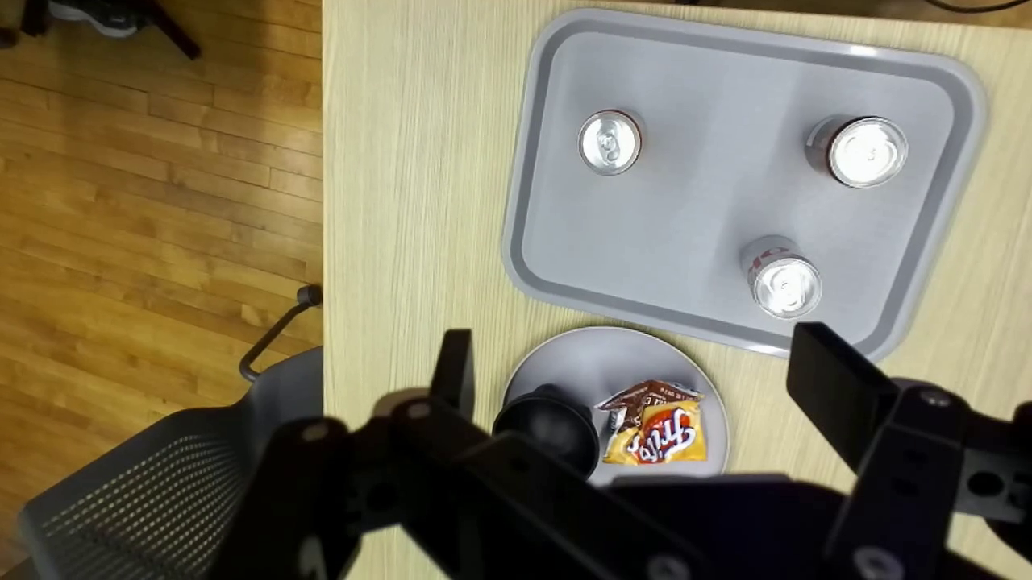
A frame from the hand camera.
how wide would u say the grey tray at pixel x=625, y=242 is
414 mm.

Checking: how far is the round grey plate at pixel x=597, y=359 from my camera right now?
678 mm.

